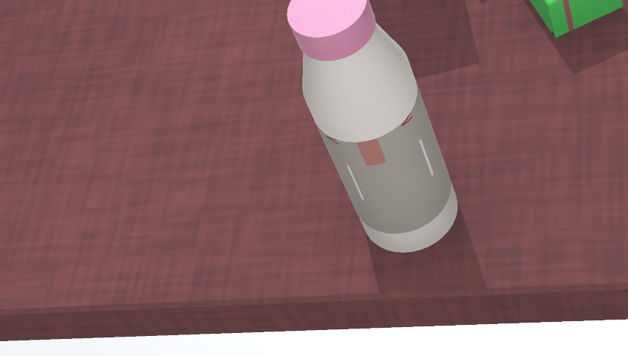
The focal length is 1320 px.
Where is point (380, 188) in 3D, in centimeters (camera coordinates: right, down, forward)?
(2.7, 0.4, 53.0)

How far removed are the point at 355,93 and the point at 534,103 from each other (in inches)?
5.31

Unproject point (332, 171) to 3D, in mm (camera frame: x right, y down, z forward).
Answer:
(8, -3, 605)

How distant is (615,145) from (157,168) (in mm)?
217

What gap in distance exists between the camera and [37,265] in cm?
62.2

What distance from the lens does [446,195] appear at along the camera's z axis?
0.555 m

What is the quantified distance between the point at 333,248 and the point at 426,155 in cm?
7.4

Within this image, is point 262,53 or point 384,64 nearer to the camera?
point 384,64

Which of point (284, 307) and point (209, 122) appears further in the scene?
point (209, 122)

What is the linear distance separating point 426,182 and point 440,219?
27 mm

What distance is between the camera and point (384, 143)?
0.508m

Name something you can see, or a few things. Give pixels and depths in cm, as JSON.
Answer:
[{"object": "bottle", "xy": [373, 123], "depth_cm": 49.8}]

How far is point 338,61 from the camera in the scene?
0.481 metres

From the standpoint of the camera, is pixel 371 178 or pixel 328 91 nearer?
pixel 328 91

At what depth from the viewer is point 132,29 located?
70.0 cm

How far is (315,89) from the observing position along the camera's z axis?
0.495 meters

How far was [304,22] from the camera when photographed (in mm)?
475

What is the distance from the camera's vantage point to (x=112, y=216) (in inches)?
24.69
